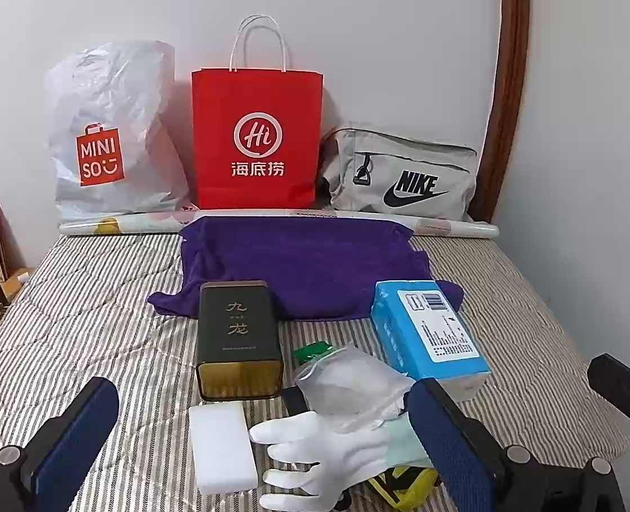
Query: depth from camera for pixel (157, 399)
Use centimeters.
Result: approx. 30.2 centimeters
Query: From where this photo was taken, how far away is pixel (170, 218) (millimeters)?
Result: approx. 554 millimeters
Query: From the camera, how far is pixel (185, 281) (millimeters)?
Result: approx. 444 millimeters
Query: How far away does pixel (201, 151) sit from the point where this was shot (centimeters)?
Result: approx. 58.3 centimeters
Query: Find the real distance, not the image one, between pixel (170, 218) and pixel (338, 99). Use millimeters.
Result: approx. 433 millimeters
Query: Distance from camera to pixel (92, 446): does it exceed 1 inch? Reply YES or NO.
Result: YES
